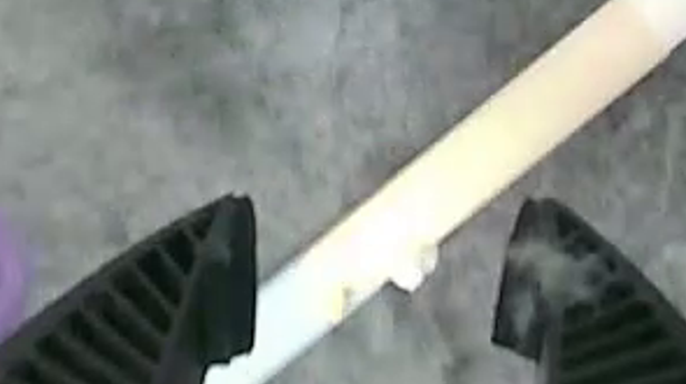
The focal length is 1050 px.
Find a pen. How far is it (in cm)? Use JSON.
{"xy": [510, 131], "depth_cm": 16.3}
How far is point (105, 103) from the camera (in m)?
0.18
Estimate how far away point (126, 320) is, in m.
0.11
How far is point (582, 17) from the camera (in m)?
0.17
